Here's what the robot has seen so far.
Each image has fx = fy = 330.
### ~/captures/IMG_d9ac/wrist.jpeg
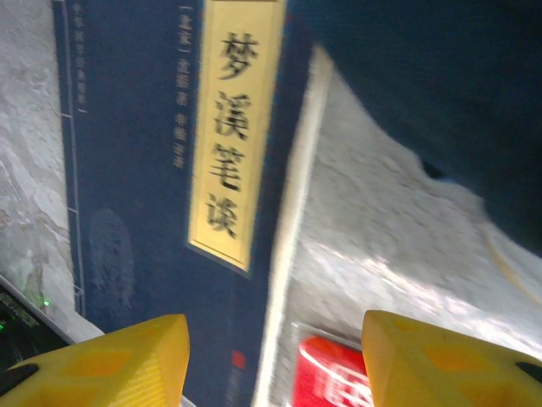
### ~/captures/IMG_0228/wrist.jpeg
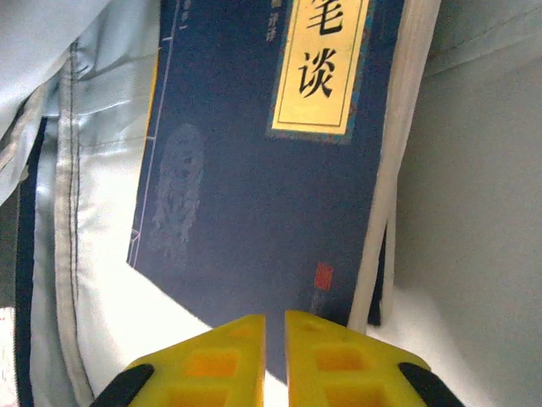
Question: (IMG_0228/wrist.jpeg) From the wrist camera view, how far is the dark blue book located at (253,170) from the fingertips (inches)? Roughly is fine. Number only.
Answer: 2

